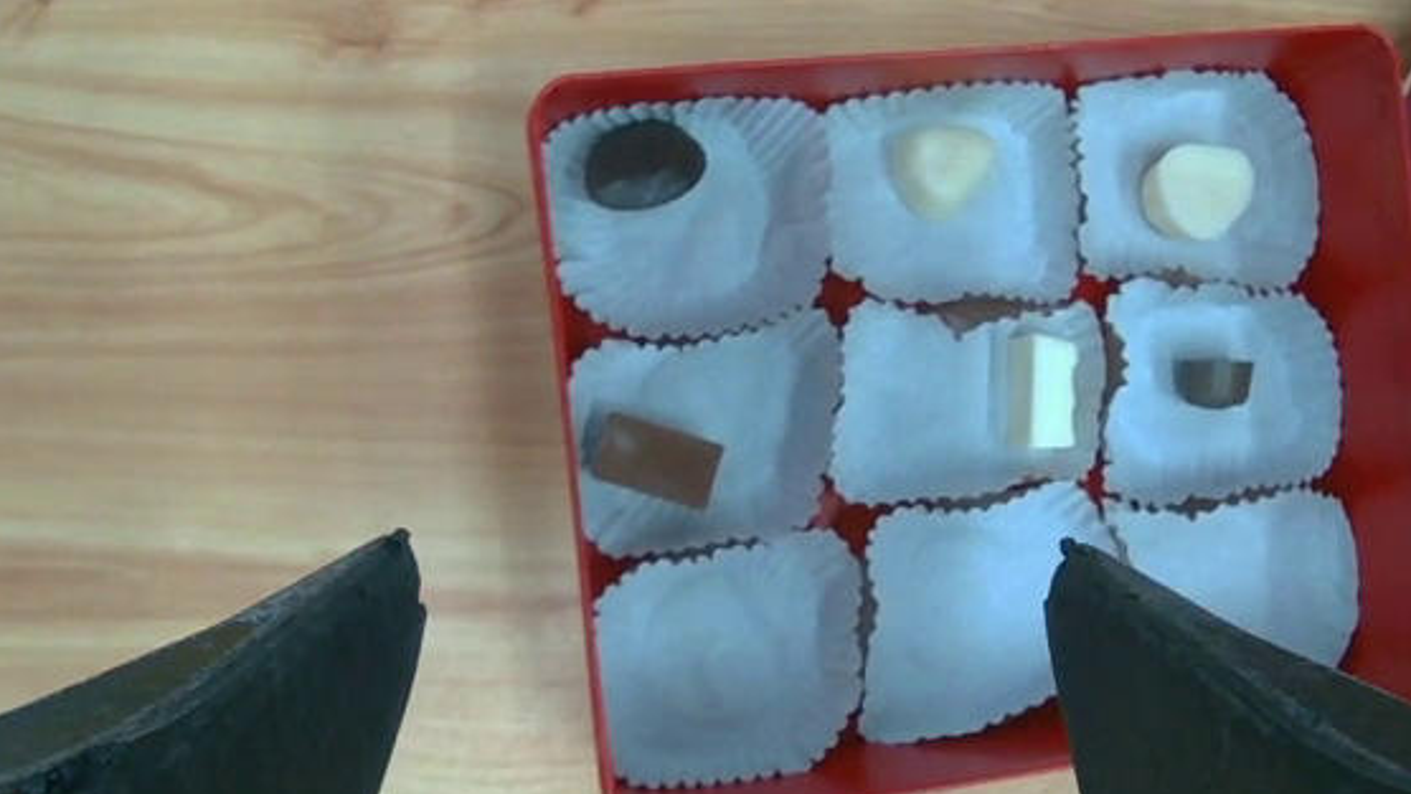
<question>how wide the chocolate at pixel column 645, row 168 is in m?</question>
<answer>about 0.036m</answer>
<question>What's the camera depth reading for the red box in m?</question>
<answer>about 0.335m</answer>
